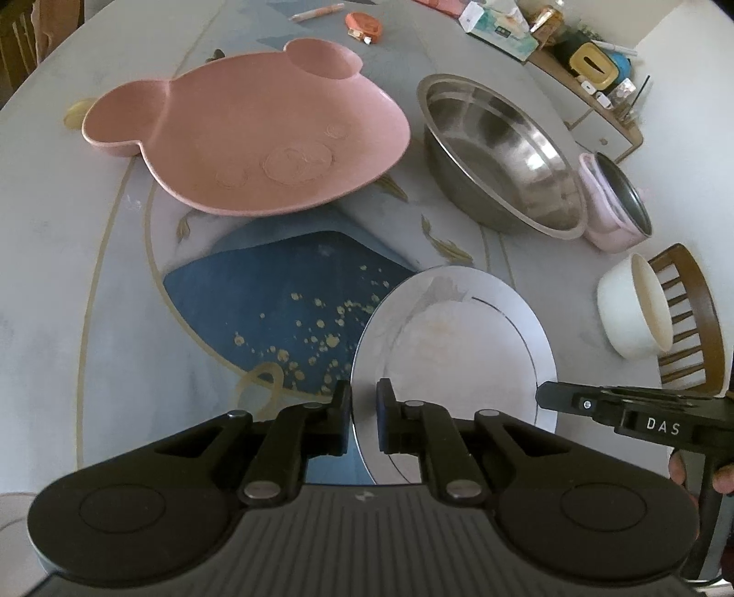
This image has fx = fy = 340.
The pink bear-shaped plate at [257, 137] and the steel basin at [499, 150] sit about 0.248 m from each other.
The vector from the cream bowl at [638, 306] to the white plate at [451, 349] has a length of 0.219 m.
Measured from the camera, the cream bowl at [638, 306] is 0.248 m away.
